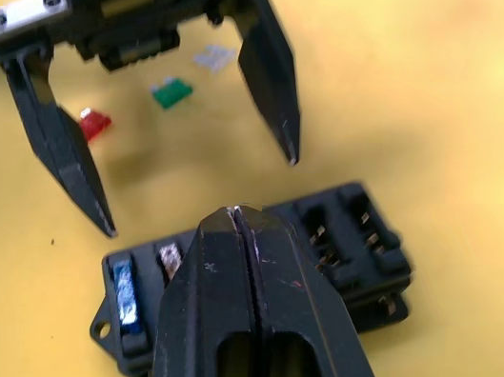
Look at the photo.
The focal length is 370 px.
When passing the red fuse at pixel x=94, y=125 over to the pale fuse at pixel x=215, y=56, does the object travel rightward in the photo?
Yes.
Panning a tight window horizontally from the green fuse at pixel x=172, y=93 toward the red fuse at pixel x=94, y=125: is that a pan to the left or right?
Left.
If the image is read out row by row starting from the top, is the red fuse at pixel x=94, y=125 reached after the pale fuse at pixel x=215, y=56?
Yes.
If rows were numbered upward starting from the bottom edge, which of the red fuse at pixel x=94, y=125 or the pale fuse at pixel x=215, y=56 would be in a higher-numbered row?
The pale fuse.
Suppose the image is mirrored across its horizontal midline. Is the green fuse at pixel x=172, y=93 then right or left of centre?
Left.
